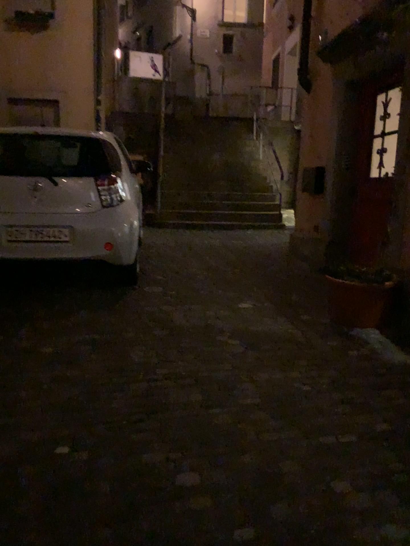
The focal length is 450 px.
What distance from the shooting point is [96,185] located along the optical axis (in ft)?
12.7

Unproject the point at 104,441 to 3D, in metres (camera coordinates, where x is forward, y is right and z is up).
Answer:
(2.02, -0.45, -0.78)

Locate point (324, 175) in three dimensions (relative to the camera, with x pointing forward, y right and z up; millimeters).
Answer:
(4949, 1321, 1011)

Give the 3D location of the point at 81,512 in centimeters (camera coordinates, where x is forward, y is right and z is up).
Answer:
(164, -45, -89)

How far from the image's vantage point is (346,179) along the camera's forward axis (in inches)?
182

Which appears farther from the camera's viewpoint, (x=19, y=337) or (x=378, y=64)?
(x=378, y=64)

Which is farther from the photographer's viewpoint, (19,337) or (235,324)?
(235,324)

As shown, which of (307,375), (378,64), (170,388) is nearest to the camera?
(170,388)

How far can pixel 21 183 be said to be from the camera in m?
3.74

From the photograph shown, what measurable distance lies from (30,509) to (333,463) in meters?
1.22

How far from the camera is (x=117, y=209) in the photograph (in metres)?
3.92

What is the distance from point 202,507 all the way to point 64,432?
2.52ft

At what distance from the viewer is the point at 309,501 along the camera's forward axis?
171 centimetres

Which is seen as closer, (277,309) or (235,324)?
(235,324)

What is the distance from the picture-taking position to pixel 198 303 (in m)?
3.80

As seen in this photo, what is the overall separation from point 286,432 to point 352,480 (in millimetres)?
370

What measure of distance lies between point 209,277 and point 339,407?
92.9 inches

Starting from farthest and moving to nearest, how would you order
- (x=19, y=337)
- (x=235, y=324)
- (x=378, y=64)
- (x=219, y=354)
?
1. (x=378, y=64)
2. (x=235, y=324)
3. (x=19, y=337)
4. (x=219, y=354)

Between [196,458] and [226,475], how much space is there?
158 millimetres

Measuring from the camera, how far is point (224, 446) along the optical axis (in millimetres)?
2012

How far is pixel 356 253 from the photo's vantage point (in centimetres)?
373

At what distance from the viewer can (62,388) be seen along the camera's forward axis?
2.46 metres

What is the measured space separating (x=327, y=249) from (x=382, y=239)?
1062mm
